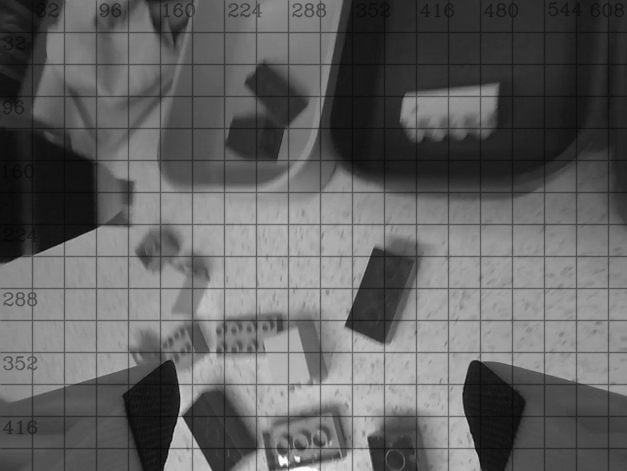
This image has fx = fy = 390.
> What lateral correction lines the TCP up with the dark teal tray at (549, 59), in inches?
6.6 in right
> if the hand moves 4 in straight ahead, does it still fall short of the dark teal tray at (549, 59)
yes
